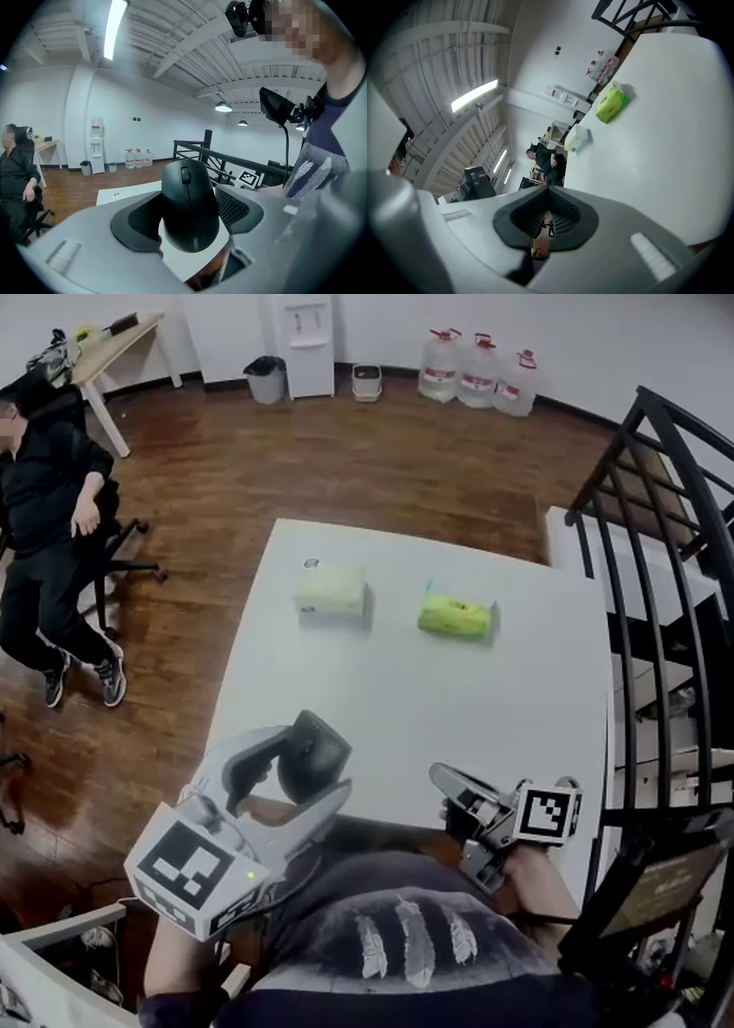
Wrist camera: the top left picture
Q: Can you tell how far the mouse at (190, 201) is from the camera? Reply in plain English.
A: I'd estimate 9 centimetres.
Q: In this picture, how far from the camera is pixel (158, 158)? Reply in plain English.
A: It's roughly 293 centimetres from the lens.
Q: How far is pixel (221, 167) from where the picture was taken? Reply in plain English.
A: Roughly 376 centimetres.
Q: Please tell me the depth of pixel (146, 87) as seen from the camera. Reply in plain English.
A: Approximately 223 centimetres.
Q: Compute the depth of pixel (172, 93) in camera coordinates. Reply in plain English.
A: 279 centimetres, roughly.
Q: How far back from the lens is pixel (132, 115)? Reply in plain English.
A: Roughly 218 centimetres.
